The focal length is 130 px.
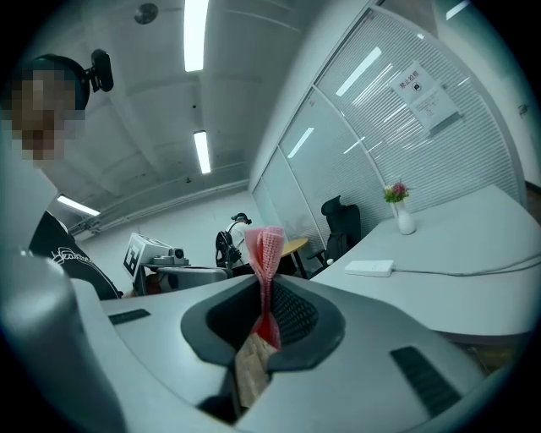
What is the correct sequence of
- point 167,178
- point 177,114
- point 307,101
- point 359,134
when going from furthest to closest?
point 167,178, point 177,114, point 307,101, point 359,134

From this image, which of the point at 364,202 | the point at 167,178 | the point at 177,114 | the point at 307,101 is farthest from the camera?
the point at 167,178

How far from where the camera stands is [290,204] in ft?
8.26

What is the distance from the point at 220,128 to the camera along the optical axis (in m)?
2.76

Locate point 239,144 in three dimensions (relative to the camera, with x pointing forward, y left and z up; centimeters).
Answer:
(349.3, 81.7, 205.4)

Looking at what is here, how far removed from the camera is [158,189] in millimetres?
3434

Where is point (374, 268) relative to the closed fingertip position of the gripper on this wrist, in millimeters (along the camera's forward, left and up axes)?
(329, -474, -189)

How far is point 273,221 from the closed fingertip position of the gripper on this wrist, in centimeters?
330.2

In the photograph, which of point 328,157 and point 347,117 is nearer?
point 347,117

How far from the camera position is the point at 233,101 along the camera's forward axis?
7.329 feet

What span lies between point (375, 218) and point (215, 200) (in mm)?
4126

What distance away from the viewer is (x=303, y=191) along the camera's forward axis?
81.91 inches

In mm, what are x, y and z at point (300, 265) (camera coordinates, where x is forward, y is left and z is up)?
(1989, -553, -862)

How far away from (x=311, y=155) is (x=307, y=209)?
34.58 inches

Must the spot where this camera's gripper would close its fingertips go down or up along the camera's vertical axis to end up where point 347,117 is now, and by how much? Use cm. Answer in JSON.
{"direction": "up", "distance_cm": 108.4}

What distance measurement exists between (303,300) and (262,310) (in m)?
0.05

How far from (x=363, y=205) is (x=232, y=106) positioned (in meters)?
3.17

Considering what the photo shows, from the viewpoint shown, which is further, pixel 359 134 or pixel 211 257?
pixel 211 257

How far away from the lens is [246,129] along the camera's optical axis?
121.81 inches

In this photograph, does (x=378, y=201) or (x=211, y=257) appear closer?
(x=378, y=201)

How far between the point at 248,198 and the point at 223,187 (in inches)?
37.61

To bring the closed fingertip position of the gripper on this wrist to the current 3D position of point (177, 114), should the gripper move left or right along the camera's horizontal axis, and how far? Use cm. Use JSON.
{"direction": "left", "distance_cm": 188.3}

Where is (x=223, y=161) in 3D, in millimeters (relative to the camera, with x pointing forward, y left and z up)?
(3934, 1436, 1690)

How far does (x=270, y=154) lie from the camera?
102.61 inches

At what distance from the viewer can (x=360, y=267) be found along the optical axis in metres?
0.51

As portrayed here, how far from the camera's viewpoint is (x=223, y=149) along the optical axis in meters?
3.45

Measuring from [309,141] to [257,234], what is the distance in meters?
1.98
